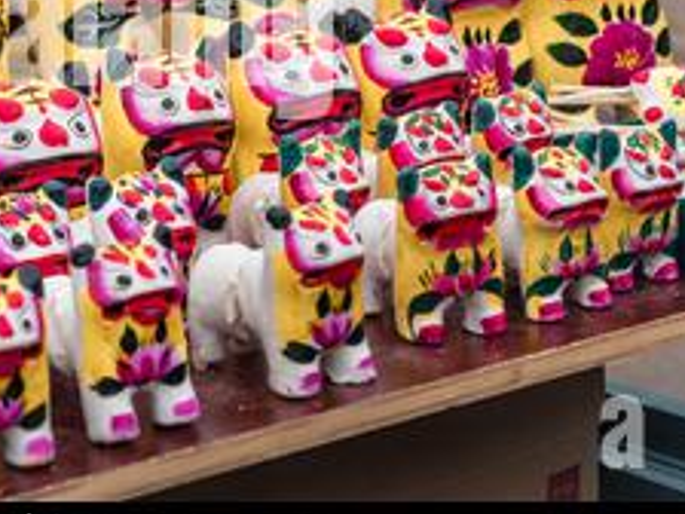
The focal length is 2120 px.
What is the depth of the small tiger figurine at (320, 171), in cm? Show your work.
Opposite edges: (230, 204), (373, 158)
Physical span ≈ 13.2 cm
Span in pixels = sqrt((373 - 230)^2 + (204 - 158)^2) = 150 px
Depth = focal length * physical span / span in pixels = 2120 * 13.2 / 150 = 186.6 cm
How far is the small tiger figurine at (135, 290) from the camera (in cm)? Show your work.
Opposite edges: (120, 177), (128, 441)
Physical span ≈ 20.3 cm
Span in pixels = sqrt((128 - 120)^2 + (441 - 177)^2) = 264 px
Depth = focal length * physical span / span in pixels = 2120 * 20.3 / 264 = 163.0 cm
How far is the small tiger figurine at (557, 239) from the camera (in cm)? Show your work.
Opposite edges: (554, 139), (558, 320)
Physical span ≈ 16.2 cm
Span in pixels = sqrt((558 - 554)^2 + (320 - 139)^2) = 181 px
Depth = focal length * physical span / span in pixels = 2120 * 16.2 / 181 = 189.7 cm
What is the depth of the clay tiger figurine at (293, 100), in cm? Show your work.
Opposite edges: (272, 16), (272, 171)
Physical span ≈ 14.6 cm
Span in pixels = 171 - 16 = 155 px
Depth = focal length * physical span / span in pixels = 2120 * 14.6 / 155 = 199.7 cm
